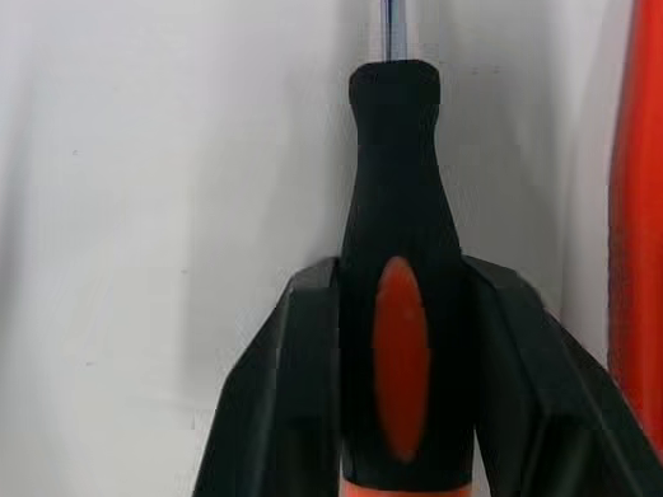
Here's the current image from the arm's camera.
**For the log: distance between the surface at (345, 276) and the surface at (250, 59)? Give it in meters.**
That's roughly 0.056m.

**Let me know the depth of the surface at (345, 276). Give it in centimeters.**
8.3cm.

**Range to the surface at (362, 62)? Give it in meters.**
0.106m.

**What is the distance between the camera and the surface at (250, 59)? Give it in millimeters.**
It's 109mm away.

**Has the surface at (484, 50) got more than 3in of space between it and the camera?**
Yes.

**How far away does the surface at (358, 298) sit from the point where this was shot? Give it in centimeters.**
Maybe 8.0cm.

